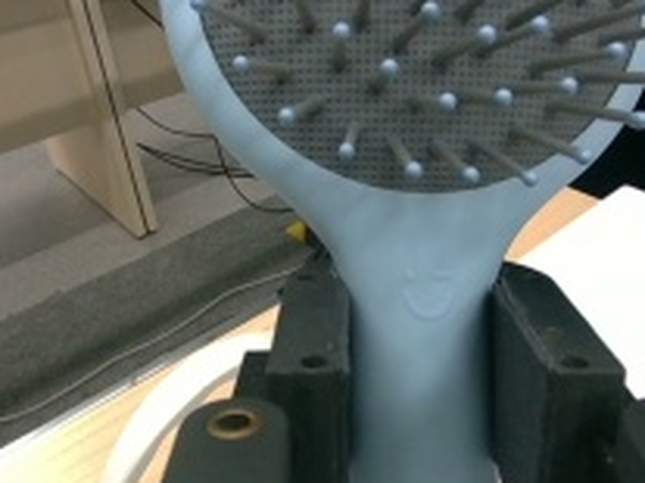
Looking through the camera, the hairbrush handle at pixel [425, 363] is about 93 millimetres away.
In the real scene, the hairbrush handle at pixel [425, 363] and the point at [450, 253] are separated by 16 millimetres, point to point.
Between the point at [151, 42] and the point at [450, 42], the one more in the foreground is the point at [450, 42].
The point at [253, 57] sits 90 millimetres from the camera.
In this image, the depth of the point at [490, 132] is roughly 90 millimetres.
